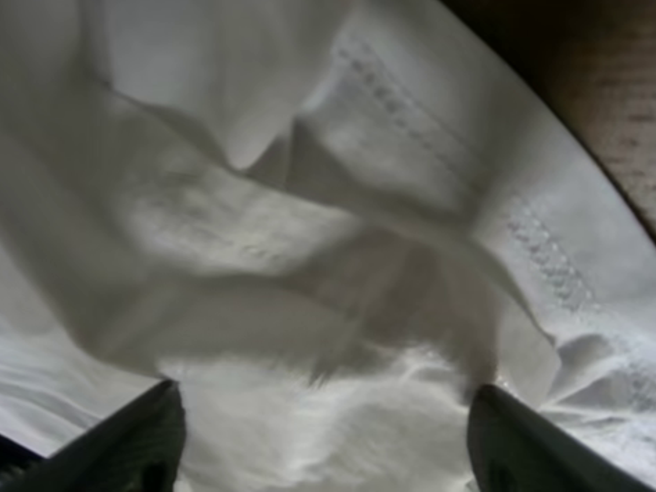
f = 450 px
Input: If I'm looking through this camera, how far away is the white cloth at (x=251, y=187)? Report lengths in centimetres.
Output: About 9.9cm.
Input: If I want the fingers aimed exactly at the white cloth, how do I shift them without going forward? Report lengths in centimetres.
Output: 1.6cm to the left and 4.1cm up.
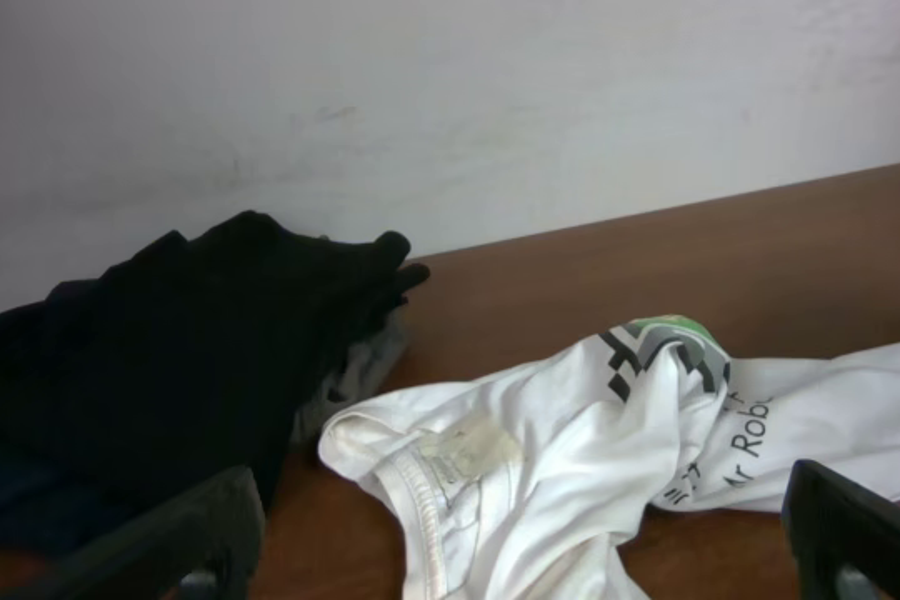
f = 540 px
Input: If I'm looking through this camera, how far away is the white cloth at (x=515, y=464)? Report lengths in centimetres.
Output: About 27.8cm.
